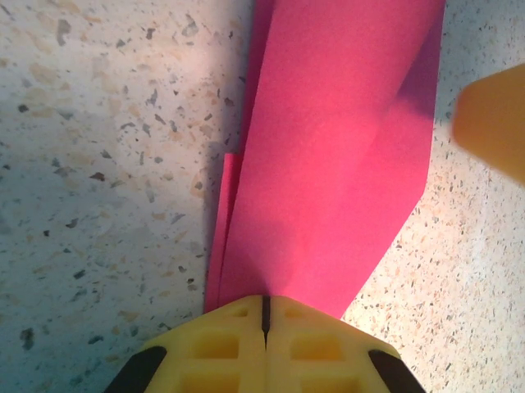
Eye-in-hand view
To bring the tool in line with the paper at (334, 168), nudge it right.
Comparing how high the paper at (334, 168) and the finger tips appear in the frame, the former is higher.
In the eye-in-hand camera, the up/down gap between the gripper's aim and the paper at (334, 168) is 3 cm up.
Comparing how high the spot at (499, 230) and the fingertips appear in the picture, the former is higher.
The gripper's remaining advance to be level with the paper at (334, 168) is 3 cm.
